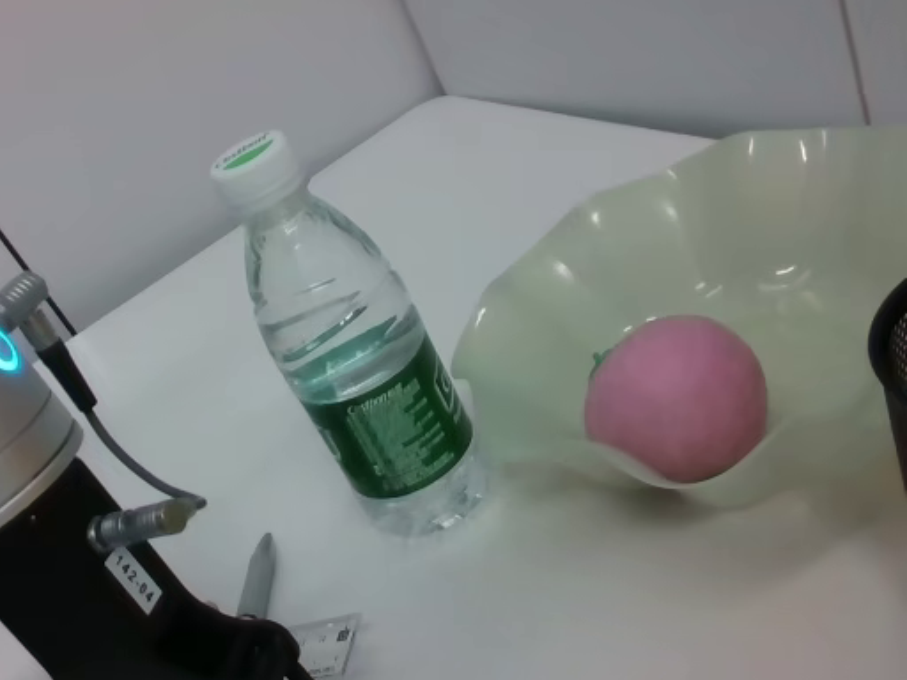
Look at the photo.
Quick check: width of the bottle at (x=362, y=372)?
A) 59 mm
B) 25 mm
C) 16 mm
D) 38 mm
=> A) 59 mm
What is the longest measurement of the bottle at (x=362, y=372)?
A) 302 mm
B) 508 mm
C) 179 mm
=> C) 179 mm
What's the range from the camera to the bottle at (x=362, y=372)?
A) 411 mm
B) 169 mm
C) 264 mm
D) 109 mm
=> A) 411 mm
